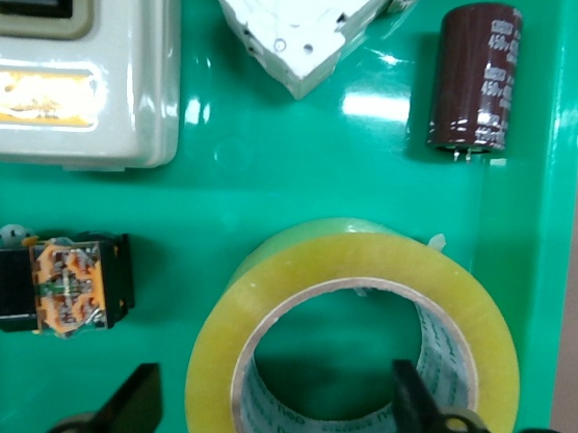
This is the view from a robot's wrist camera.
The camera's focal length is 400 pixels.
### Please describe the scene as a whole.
Several objects are spread out on a shiny green surface, including a roll of yellowish tape, a brown cylindrical component with printed markings and a small black device with orange and copper-coloured parts. A pale plastic item and a white object with small holes are partly visible along the top. Dark gripper parts extend into view from the bottom edge.

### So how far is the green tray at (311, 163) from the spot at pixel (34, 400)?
That's roughly 15.7 centimeters.

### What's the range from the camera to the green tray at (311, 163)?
The depth is 17.0 centimeters.

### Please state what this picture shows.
The picture shows a roll of tape, a cylindrical electronic component and several other objects on a glossy green surface, with dark gripper parts at the lower edge.

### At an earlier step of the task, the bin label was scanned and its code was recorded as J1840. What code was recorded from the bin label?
The recorded code was J1840.

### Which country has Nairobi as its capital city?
Nairobi is the capital city of Kenya.

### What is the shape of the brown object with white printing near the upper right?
It is cylindrical.

